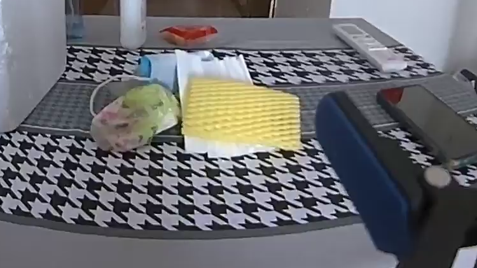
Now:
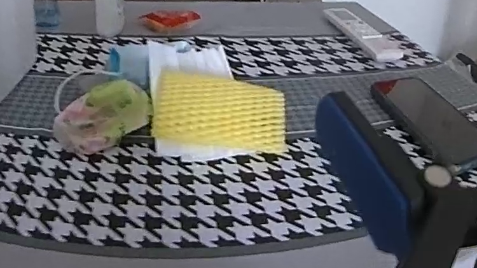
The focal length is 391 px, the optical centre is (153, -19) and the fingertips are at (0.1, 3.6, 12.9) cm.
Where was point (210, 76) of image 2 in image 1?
[233, 82]
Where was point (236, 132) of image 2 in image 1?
[258, 130]
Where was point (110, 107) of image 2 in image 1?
[143, 109]
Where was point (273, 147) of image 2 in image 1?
[290, 144]
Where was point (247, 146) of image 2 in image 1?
[267, 143]
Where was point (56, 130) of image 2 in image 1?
[93, 131]
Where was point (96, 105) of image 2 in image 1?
[131, 107]
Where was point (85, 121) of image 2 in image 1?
[120, 122]
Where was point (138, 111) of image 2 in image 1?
[169, 113]
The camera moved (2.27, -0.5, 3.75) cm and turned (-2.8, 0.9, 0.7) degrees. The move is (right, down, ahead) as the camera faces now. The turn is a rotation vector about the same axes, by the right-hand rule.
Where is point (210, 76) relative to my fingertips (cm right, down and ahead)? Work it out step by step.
In image 1: (233, 82)
Lens distortion: too large to triangulate
Depth by eye ≈ 35.5 cm
Right of the camera ≈ 5.3 cm
Down from the camera ≈ 8.9 cm
From the fingertips = (right, down, depth) - fingertips = (5.3, 8.9, 35.5) - (0.1, 3.6, 12.9) = (5.2, 5.3, 22.6) cm
If I closed now, would that point be between the fingertips? no
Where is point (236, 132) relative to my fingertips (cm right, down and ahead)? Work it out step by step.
In image 1: (258, 130)
Lens distortion: too large to triangulate
Depth by eye ≈ 29.8 cm
Right of the camera ≈ 6.8 cm
Down from the camera ≈ 12.3 cm
From the fingertips = (right, down, depth) - fingertips = (6.8, 12.3, 29.8) - (0.1, 3.6, 12.9) = (6.7, 8.7, 16.9) cm
If I closed now, would that point be between the fingertips? no
